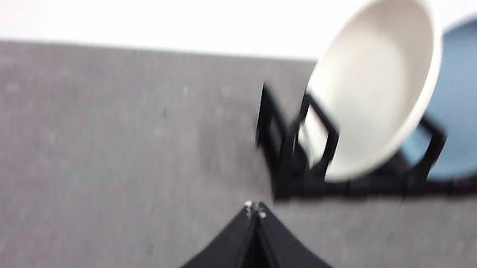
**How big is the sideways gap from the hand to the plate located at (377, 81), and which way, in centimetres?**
right 13.4 cm

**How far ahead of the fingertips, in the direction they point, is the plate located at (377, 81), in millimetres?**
295 mm

